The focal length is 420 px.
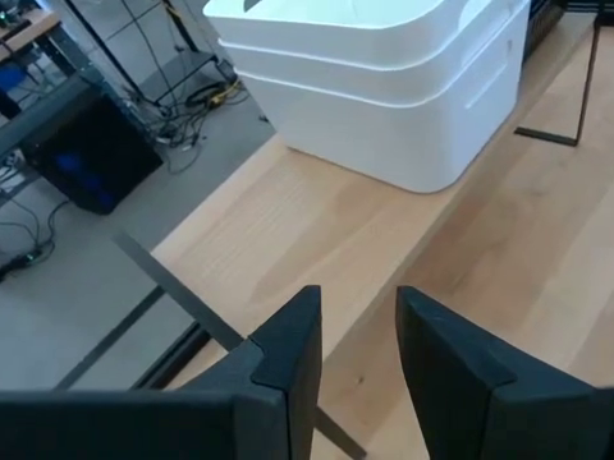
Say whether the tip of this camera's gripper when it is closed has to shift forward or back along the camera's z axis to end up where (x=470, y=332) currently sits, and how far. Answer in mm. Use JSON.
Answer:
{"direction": "back", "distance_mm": 35}

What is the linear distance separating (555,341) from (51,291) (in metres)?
2.32

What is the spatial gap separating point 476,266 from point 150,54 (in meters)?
3.55

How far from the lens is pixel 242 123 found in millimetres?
2425

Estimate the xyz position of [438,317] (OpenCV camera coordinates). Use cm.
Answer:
(2.6, 1.7, 8.1)

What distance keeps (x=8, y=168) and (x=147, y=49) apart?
1549 mm

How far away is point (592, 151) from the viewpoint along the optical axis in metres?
0.44

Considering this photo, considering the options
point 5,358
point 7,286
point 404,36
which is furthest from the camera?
point 7,286

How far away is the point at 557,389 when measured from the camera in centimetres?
5.4

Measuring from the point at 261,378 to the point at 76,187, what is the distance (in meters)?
2.46

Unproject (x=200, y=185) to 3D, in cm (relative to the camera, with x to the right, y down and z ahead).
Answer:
(-55.3, -22.9, 218.5)

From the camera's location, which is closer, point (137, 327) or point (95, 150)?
point (137, 327)

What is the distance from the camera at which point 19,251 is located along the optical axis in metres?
2.46

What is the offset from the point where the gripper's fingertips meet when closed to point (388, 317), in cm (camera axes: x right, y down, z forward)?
(6.5, 6.6, 29.4)

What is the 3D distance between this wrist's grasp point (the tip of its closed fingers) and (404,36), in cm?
15.3

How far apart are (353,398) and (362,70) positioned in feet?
0.91

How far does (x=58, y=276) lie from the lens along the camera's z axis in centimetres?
217.2

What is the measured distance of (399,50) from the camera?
0.21 metres

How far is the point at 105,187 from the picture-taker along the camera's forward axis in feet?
7.47

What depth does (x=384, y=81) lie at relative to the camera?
22.3 cm

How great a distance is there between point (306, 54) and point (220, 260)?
162 millimetres

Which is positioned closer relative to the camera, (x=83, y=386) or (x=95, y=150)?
(x=83, y=386)

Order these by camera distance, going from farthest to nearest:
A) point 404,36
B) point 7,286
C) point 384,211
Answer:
point 7,286 > point 384,211 > point 404,36

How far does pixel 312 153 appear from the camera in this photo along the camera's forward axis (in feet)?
1.18

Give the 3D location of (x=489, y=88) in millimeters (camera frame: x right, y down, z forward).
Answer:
(118, -91, 262)

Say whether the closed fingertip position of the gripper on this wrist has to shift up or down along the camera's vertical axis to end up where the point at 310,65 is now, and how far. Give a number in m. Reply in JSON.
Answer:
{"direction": "up", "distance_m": 0.122}

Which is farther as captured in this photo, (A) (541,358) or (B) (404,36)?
(A) (541,358)
